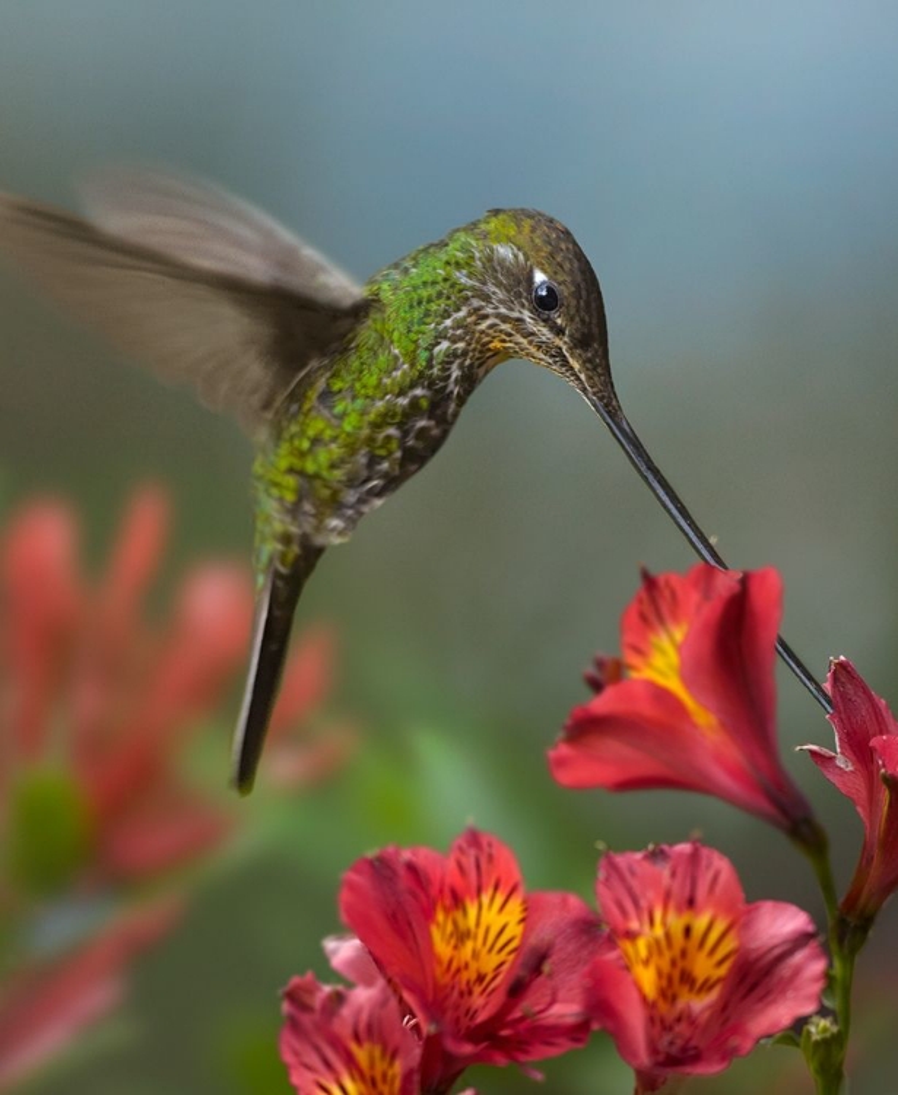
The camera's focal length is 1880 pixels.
Prompt: Looking at this photo, is point (416,410) farther from the camera than point (714,870)? Return JSON.
Response: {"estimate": true}

Prompt: depth of the red alstroemeria flower seen at (689,698)
Use m. Return JSON.
Response: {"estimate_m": 0.398}

Prompt: What distance separates point (421,406) from the camera, in m? Return JSON.
Response: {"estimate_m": 0.441}

Prompt: Find the depth of point (298,362). Use m. Return JSON.
Response: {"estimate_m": 0.469}

Prompt: Checking: how far is the red alstroemeria flower seen at (689,698) from point (714,870), in m? Return JSON.
Response: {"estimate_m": 0.054}

Prompt: what is distance between point (421,406) and point (298,362)
Use m. Return JSON.
Response: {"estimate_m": 0.043}

